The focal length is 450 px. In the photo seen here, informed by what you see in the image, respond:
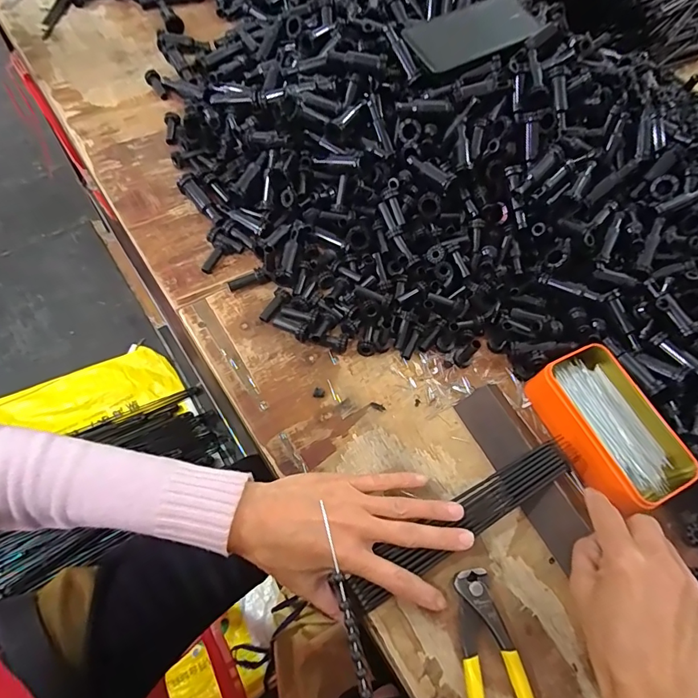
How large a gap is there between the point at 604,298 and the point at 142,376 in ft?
3.467

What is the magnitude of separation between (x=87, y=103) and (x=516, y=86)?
504mm

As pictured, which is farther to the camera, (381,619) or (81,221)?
(81,221)

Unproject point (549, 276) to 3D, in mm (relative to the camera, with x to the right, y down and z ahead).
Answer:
(208, -74, 463)

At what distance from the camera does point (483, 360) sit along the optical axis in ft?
1.502

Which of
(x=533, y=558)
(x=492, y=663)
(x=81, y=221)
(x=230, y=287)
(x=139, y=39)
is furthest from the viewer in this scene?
(x=81, y=221)

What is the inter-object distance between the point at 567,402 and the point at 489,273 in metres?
0.150

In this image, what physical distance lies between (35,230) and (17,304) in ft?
0.857

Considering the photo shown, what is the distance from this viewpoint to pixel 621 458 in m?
0.400

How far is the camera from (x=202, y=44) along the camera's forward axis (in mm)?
612

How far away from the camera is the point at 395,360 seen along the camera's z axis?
446mm

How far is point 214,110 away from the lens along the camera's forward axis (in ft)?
1.769

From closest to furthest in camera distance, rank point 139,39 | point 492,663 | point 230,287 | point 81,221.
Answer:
1. point 492,663
2. point 230,287
3. point 139,39
4. point 81,221

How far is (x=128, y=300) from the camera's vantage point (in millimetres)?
1232

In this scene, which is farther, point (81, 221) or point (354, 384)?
point (81, 221)

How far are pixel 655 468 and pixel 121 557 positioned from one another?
0.498 meters

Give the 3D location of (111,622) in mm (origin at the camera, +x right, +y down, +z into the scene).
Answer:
(-211, 244, 395)

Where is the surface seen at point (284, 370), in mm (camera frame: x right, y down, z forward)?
(-61, 21, 429)

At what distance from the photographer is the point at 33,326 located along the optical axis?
1177mm

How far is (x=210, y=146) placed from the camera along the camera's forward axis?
0.533m

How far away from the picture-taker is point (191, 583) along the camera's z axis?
41.1 cm

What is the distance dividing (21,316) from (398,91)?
3.771 feet

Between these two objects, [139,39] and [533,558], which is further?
[139,39]
